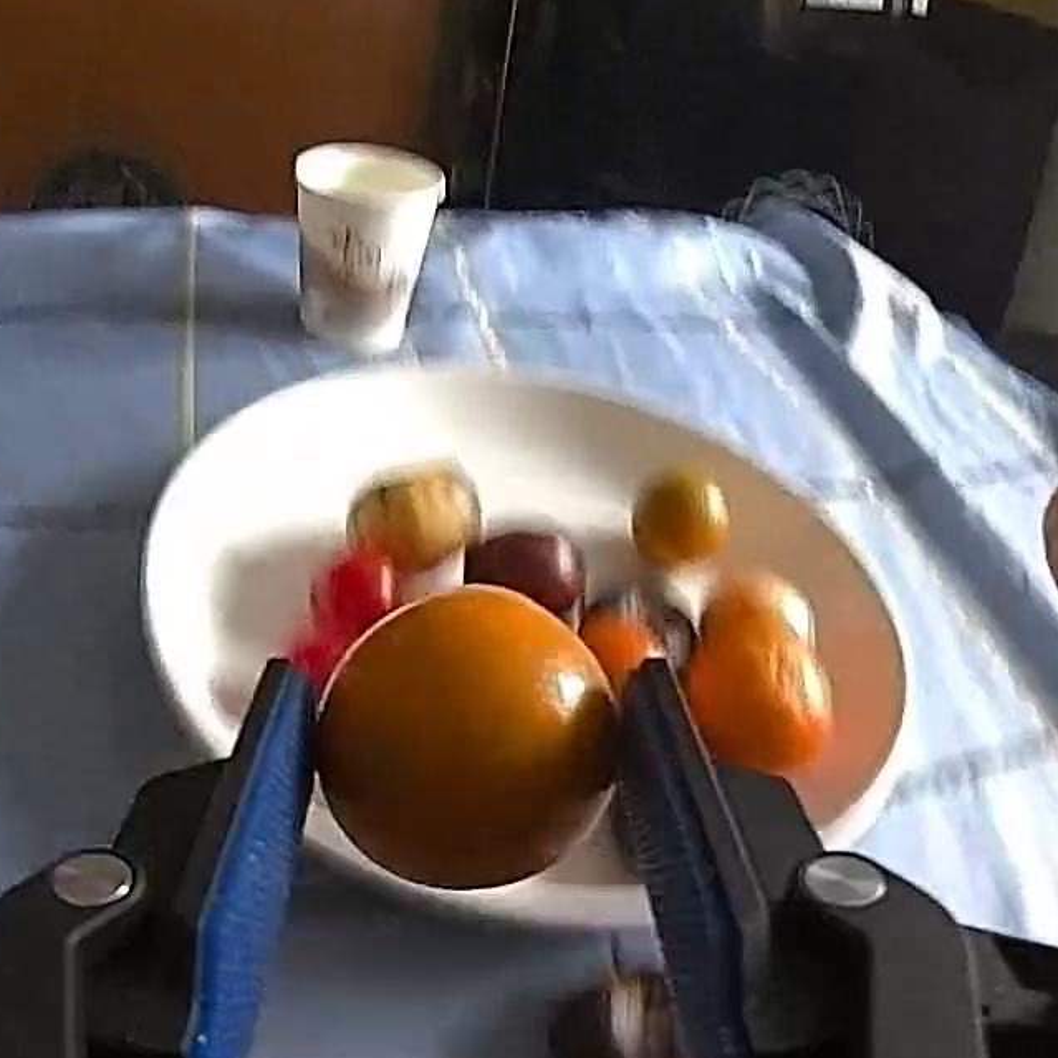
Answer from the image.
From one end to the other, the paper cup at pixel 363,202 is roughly 4 inches.
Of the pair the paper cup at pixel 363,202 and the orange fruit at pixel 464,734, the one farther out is the paper cup.
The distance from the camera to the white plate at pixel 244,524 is 14 inches.
